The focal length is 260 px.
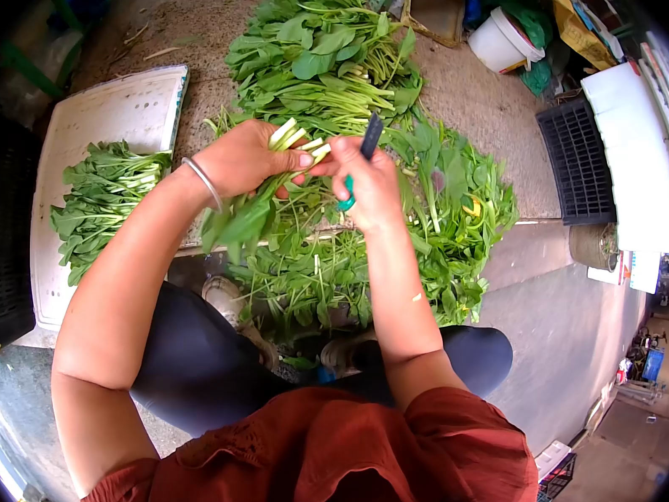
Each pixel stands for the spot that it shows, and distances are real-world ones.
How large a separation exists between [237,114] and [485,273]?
2.816 ft

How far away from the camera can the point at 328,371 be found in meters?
0.695

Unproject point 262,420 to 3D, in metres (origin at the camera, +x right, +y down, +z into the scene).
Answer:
(-0.075, 0.176, 0.220)

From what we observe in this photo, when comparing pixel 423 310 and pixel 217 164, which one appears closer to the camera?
pixel 217 164

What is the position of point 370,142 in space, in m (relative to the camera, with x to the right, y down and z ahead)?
(0.037, -0.114, 0.253)

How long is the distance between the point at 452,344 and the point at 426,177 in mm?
344

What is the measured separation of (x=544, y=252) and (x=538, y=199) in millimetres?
323

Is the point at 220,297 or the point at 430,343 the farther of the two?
the point at 220,297

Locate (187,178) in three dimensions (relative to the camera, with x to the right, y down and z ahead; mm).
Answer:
(-109, -55, 166)

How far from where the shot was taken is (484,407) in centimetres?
18.6

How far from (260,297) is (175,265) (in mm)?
223

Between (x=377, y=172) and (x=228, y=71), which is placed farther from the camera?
(x=228, y=71)

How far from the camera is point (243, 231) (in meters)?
0.250

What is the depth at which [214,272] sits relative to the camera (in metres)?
0.570

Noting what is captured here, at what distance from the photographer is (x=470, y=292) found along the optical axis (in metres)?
0.639

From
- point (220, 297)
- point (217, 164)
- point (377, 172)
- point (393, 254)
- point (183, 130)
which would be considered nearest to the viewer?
point (217, 164)

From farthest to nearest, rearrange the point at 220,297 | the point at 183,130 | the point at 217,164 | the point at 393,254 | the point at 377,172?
the point at 220,297, the point at 183,130, the point at 393,254, the point at 377,172, the point at 217,164

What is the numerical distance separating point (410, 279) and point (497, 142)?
630 mm

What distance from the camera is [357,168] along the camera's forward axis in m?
0.253

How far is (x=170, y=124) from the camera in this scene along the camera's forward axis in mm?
376

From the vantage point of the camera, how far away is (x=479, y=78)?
612 mm

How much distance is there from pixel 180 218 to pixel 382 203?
0.192 meters

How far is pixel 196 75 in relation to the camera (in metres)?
0.414
